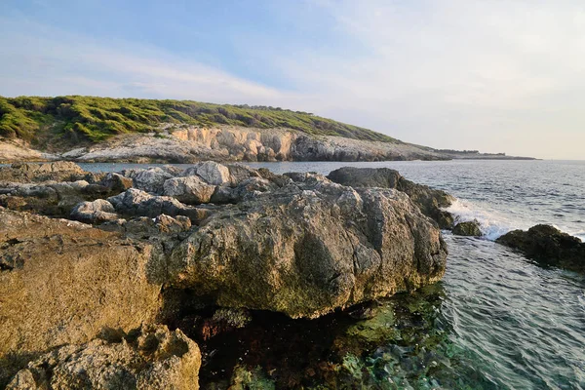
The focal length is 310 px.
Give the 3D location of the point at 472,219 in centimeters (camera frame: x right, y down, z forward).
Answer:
(1310, 181, 2245)

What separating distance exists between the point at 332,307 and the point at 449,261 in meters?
8.74

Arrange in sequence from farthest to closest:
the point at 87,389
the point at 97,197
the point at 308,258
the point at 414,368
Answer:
1. the point at 97,197
2. the point at 308,258
3. the point at 414,368
4. the point at 87,389

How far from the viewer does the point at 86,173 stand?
25156mm

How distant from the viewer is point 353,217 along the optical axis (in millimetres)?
11359

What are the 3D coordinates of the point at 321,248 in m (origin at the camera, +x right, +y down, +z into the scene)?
(0.90, 1.66, 9.62)

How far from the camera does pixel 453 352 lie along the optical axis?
8.45m

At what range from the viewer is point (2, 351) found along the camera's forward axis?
570cm

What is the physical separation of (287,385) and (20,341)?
542 cm

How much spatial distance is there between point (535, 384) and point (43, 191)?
2164 centimetres

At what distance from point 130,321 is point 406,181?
2294 cm

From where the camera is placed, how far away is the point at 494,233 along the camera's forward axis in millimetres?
20359

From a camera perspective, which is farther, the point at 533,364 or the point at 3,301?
the point at 533,364

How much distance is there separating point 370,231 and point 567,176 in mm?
81513

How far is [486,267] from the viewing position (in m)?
14.8

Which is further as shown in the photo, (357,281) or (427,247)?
(427,247)

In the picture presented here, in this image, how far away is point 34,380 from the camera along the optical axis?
535 centimetres

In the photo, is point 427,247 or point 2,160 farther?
point 2,160

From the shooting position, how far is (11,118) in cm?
6944

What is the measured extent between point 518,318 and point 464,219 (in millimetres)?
13742

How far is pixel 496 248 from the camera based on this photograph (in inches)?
704

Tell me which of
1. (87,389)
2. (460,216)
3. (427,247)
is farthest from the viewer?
(460,216)

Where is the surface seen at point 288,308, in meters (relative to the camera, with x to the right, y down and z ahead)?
(-0.13, 3.42, 9.28)
